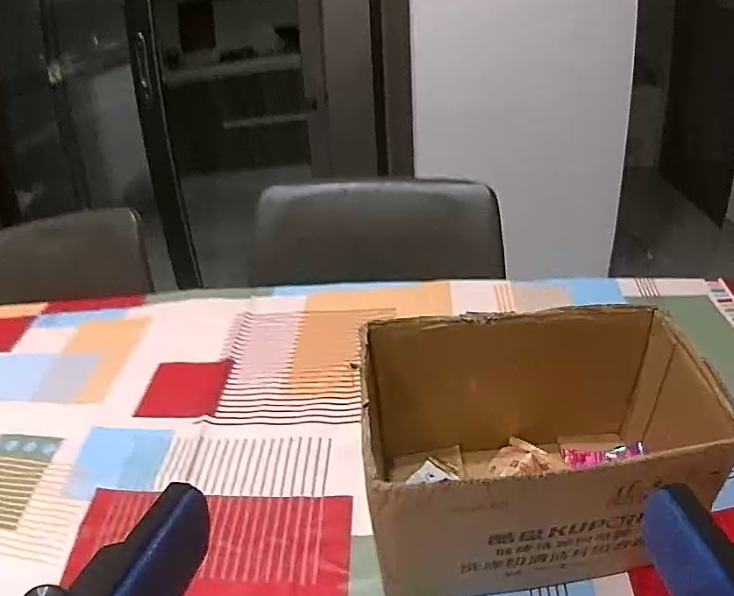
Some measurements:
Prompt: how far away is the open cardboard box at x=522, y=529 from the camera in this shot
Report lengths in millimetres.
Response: about 288 millimetres

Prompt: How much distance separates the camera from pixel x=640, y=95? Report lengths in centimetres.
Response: about 306.4 centimetres

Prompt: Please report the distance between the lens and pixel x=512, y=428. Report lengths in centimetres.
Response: about 44.2 centimetres

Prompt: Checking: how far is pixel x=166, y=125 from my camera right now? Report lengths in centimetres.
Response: about 150.2 centimetres

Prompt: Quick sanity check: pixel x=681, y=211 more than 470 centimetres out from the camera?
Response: nope

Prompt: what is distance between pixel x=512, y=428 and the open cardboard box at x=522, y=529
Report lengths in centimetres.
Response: about 15.9 centimetres

